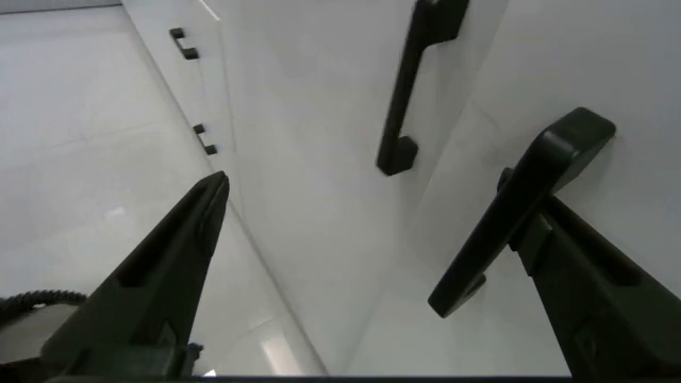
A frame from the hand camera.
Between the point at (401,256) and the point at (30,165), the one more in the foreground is the point at (401,256).
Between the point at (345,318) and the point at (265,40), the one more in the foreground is the point at (265,40).
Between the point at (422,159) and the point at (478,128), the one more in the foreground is the point at (478,128).
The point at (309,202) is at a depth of 34.3 cm.
